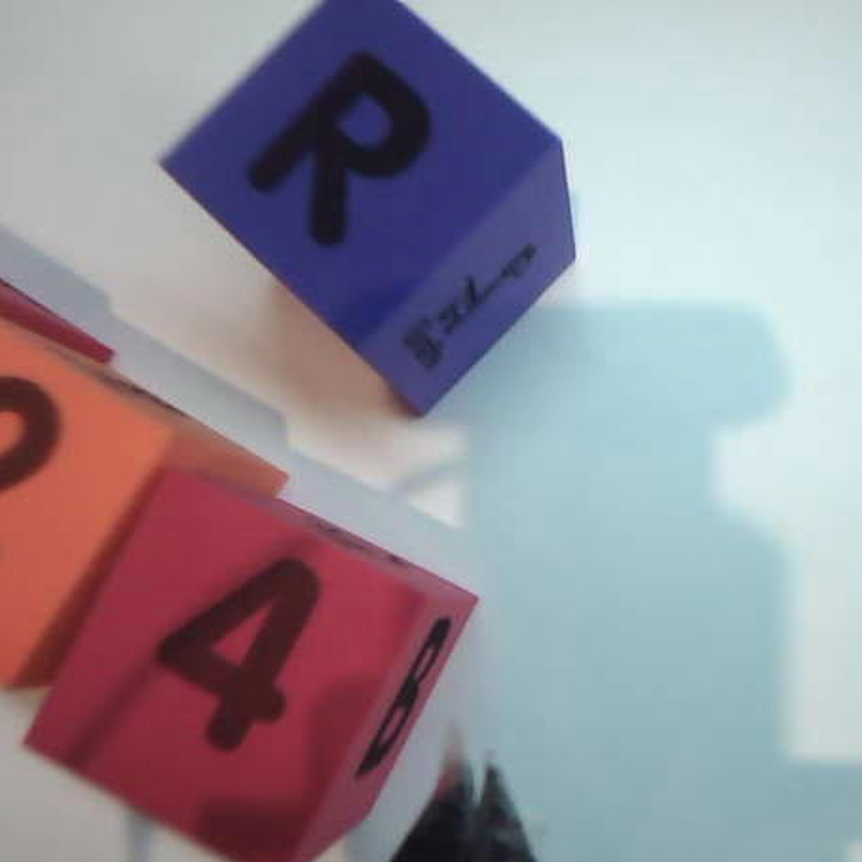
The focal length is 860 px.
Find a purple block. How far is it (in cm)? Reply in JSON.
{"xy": [369, 166], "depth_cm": 14.7}
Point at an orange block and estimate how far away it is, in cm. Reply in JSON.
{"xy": [57, 445], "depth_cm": 14.5}
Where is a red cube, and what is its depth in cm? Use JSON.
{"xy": [255, 659], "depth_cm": 13.8}
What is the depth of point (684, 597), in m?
0.183
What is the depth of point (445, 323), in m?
0.163
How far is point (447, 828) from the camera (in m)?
0.084
